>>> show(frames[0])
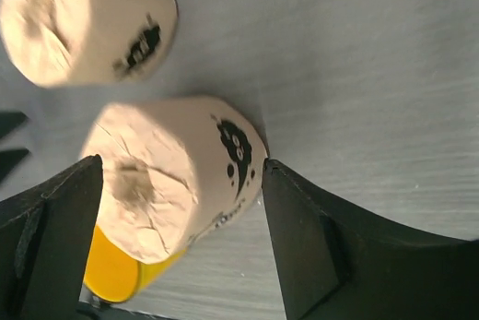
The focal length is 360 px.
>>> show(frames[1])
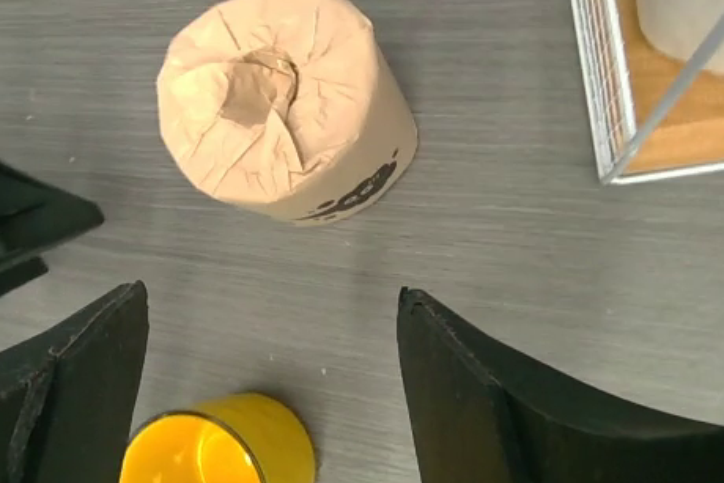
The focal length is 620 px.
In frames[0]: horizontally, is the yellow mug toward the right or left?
Left.

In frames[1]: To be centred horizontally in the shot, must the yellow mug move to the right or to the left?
Right.

